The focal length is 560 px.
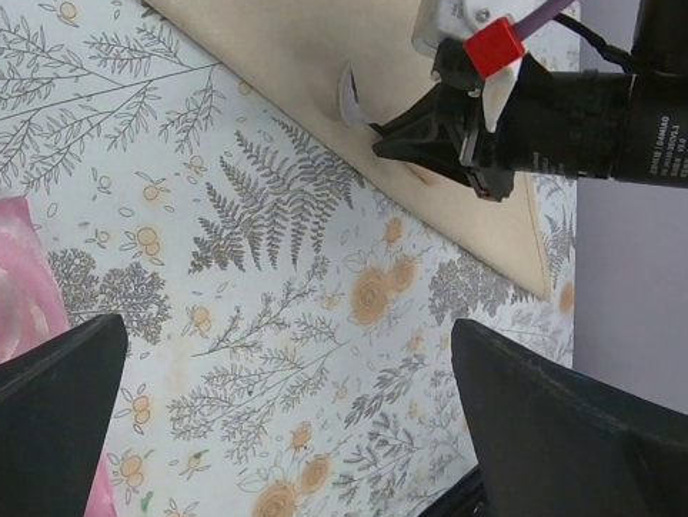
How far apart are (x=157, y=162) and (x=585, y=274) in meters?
0.606

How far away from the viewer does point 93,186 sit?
0.275m

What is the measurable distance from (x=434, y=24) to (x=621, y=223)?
54.3cm

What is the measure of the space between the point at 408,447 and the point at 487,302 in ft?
0.543

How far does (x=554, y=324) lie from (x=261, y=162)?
47.9 cm

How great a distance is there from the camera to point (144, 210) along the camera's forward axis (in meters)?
0.297

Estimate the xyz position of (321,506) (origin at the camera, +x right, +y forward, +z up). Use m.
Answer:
(-0.018, 0.434, -0.193)

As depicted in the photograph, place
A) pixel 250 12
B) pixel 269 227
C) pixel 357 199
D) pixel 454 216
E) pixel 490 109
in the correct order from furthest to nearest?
1. pixel 454 216
2. pixel 357 199
3. pixel 269 227
4. pixel 250 12
5. pixel 490 109

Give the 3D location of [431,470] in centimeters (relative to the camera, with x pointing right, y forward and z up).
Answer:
(8.3, 54.2, -20.3)

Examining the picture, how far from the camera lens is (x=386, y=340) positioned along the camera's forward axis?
46.3 centimetres

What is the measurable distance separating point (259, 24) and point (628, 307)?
0.594m

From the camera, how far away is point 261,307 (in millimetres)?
365

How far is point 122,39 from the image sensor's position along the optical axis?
0.906ft

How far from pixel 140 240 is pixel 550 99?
231 mm

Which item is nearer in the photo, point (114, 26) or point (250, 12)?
point (114, 26)

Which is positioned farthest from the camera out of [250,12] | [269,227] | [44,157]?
[269,227]

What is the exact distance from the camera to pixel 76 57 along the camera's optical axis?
0.261 m

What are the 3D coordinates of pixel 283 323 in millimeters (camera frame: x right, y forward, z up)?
(-42, 381, -44)

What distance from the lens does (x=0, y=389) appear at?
87mm

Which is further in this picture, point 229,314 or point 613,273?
point 613,273

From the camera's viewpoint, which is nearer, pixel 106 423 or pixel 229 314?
pixel 106 423

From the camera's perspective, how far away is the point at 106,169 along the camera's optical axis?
27.9 cm

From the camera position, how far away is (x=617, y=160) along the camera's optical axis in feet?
0.985
